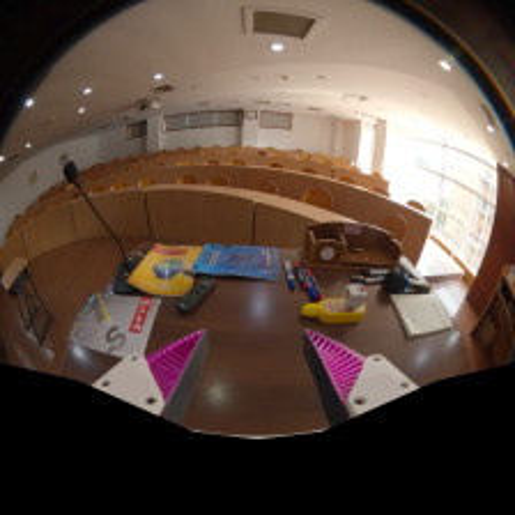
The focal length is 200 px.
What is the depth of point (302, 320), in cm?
48.3
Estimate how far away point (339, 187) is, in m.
2.51
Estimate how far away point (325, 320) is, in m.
0.47
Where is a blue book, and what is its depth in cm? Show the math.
Pixel: (235, 260)
Opposite edges: (197, 260), (279, 264)
Apparent size = √((279 − 197)² + (264 − 260)²) = 82 px
True size ≈ 28.6 cm
Depth = focal length × true size / apparent size = 200 × 28.6 / 82 = 69.8 cm
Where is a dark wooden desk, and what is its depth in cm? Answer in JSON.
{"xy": [254, 380], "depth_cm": 33.8}
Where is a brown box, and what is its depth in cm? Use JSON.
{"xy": [352, 242], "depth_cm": 74.5}
